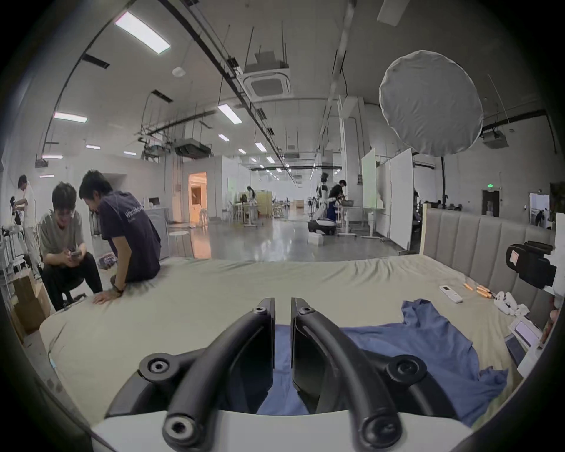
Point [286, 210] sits 716.0 cm from the camera.
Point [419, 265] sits 80.9 cm from the camera.
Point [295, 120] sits 651.3 cm from the camera.
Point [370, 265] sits 91.6 cm from the camera.
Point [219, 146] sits 711.6 cm from the camera.
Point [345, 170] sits 562.5 cm from the camera.
